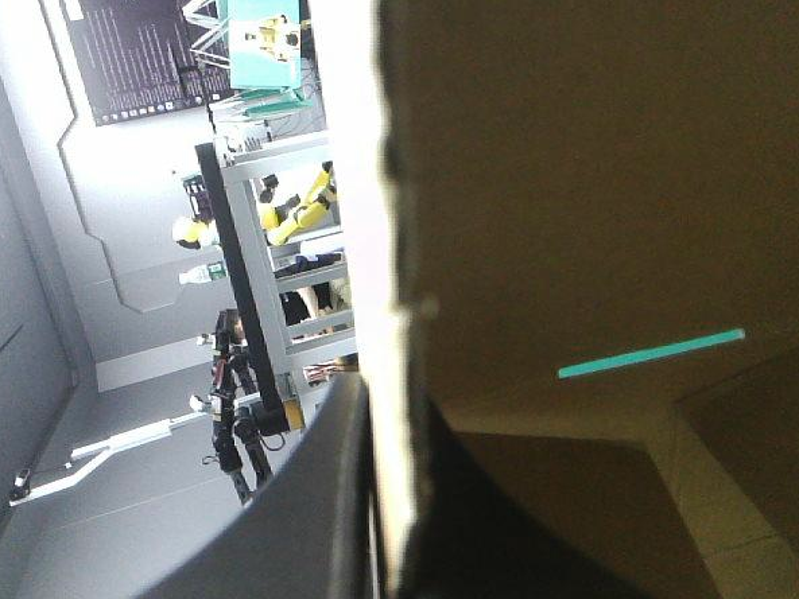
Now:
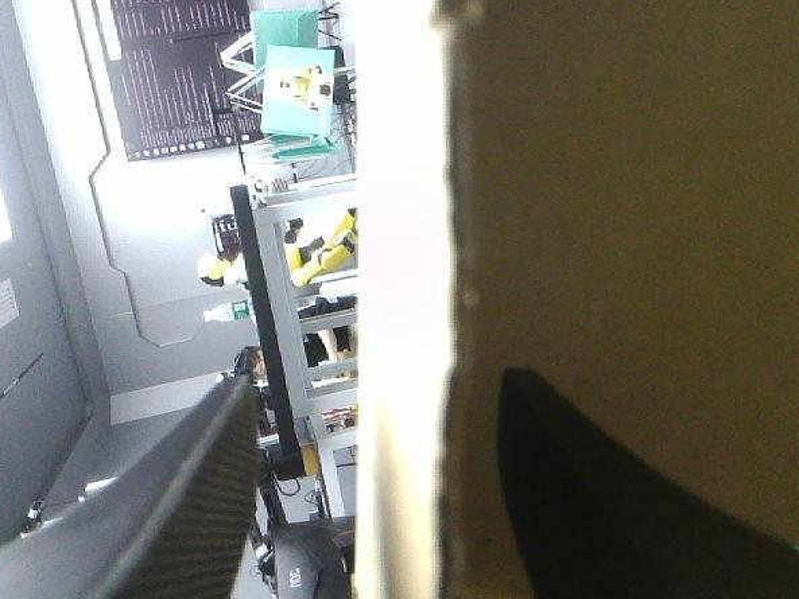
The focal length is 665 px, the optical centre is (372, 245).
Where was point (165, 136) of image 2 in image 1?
[132, 98]
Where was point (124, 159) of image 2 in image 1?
[92, 124]
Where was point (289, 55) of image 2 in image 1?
[252, 6]
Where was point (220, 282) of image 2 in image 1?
[196, 244]
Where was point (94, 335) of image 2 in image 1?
[74, 304]
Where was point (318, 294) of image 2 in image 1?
[298, 253]
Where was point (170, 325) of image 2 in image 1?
[151, 290]
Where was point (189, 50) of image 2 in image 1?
[151, 7]
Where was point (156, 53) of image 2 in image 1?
[118, 11]
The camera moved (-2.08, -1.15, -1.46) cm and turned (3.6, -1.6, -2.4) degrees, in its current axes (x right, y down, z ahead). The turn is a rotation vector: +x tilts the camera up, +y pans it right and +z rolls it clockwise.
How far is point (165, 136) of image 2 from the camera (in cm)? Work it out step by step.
In image 1: (132, 98)
Lens distortion: small
Without the rotation = (132, 98) rotated by (-3.6, 1.6, 2.4) degrees = (161, 133)
Disparity in x = 161 - 165 = -4 px, too small to triangulate
Estimated depth: about 512.8 cm
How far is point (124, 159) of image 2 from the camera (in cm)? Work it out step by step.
In image 1: (92, 124)
Lens distortion: small
Without the rotation = (92, 124) rotated by (-3.6, 1.6, 2.4) degrees = (121, 157)
Disparity in x = 121 - 124 = -3 px, too small to triangulate
Estimated depth: about 510.0 cm
